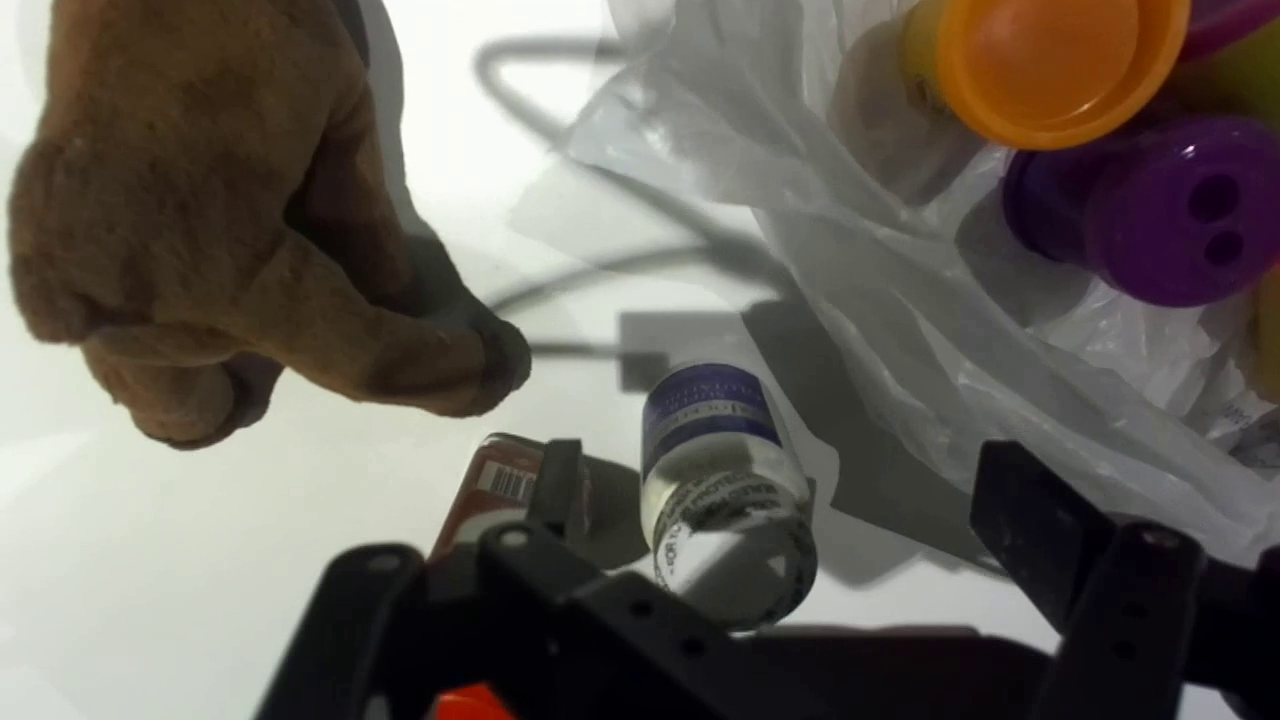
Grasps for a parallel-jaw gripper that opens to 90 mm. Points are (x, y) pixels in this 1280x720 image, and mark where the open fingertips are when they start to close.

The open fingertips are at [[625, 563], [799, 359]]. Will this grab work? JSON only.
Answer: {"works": true}

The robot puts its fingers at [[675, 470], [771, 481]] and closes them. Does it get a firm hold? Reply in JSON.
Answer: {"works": false, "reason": "too_narrow"}

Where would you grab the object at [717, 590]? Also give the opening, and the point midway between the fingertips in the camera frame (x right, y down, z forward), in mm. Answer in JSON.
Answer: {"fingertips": [[608, 508], [841, 463]], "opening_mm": 65, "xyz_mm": [22, 34, 202]}

